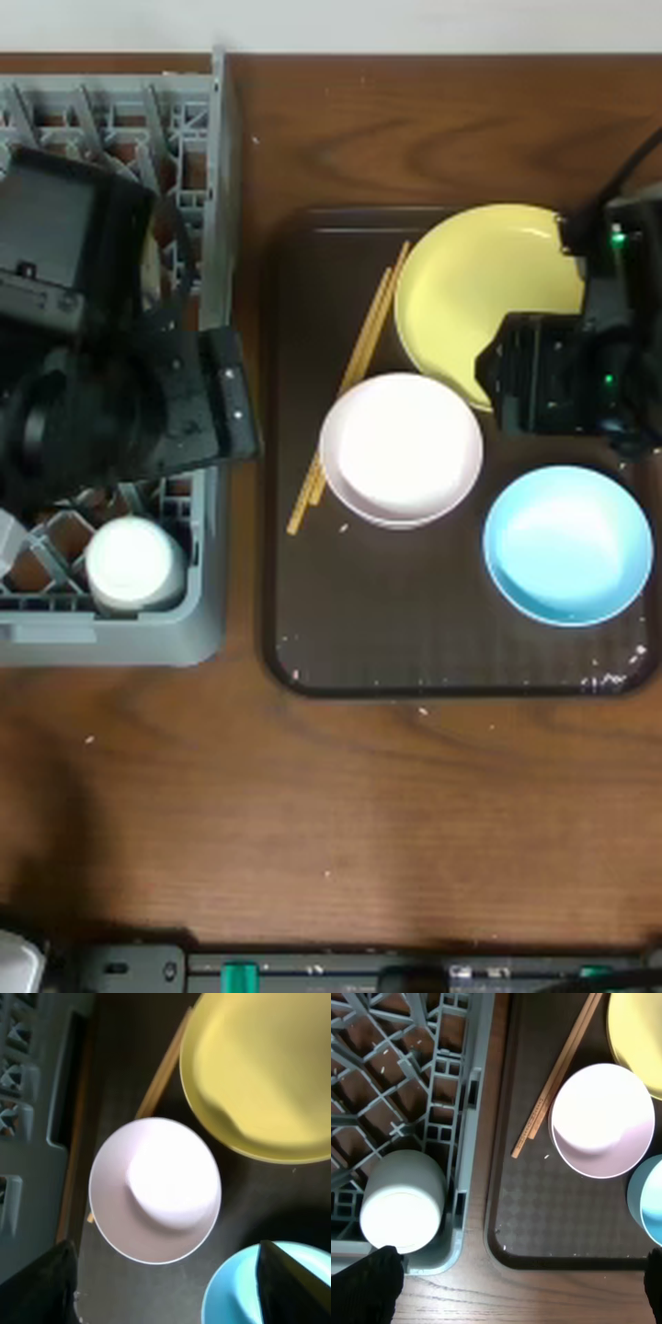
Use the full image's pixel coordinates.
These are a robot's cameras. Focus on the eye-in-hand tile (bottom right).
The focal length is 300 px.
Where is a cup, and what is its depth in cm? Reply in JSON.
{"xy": [403, 1209], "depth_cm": 21.8}
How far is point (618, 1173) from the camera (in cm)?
31.4
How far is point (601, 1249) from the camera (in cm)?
38.1
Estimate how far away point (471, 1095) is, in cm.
23.2
